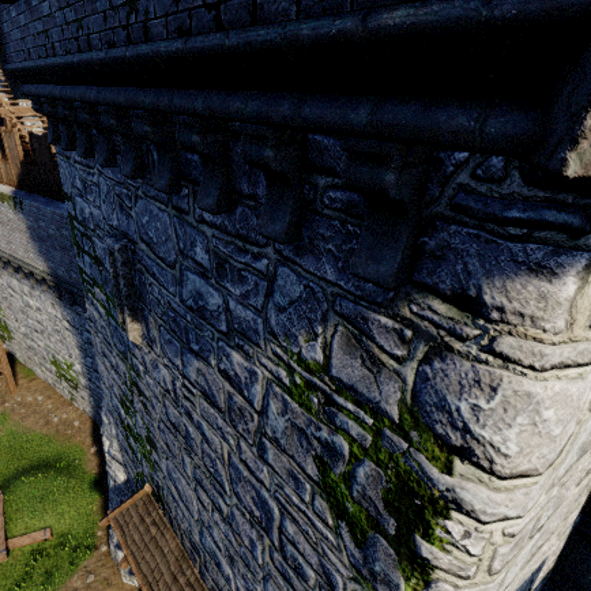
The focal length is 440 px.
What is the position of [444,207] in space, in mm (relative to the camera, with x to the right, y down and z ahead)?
(785, -468, 2460)

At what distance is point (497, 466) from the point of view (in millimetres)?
2730

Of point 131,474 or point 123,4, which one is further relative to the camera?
point 131,474

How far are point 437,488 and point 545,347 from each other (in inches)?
49.2

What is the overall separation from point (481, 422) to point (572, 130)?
5.80ft

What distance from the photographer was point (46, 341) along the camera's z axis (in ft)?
61.9

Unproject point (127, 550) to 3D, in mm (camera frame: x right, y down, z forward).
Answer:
(-3906, 5912, 9519)

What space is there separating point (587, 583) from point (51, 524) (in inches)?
623

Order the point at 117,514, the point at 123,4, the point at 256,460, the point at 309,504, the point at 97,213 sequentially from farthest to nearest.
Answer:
the point at 117,514 → the point at 97,213 → the point at 256,460 → the point at 309,504 → the point at 123,4

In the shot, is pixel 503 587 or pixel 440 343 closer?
pixel 440 343

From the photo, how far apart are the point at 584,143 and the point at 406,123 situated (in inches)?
29.7

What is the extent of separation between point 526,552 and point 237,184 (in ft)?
12.9

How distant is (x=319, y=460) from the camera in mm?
4013

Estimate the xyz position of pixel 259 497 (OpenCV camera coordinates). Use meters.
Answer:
(-0.46, 2.48, 5.23)

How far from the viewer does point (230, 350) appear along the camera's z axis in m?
4.83

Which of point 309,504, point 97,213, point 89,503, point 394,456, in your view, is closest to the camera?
point 394,456

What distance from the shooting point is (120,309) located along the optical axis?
290 inches

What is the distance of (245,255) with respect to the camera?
13.4 ft

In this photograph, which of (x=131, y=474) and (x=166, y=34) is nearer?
(x=166, y=34)

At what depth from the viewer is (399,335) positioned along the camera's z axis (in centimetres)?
292

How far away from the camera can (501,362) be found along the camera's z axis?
2486 mm

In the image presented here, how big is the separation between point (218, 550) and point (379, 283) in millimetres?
6382

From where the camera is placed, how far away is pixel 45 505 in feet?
48.5
